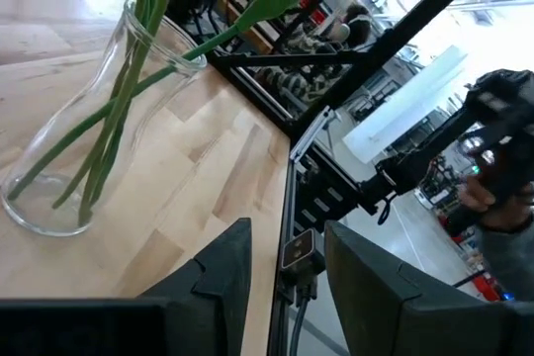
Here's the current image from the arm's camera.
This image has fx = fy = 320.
- How far in front of the tool tip does the grey hoodie sit along the gripper's pointing direction, ignoring sideways offset (millimeters)? Return JSON.
- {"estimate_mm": 246}
- How far laterally do the gripper fingers have to travel to be aligned with the vase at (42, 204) (millimeters)? Return JSON. Count left as positive.
- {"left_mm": 146}
- In the direction the gripper is pointing, how far off is the vase (millimeters)? Return JSON.
- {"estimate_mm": 81}
- Do I correct left or right to get aligned with the grey hoodie? Return JSON.
- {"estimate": "right"}
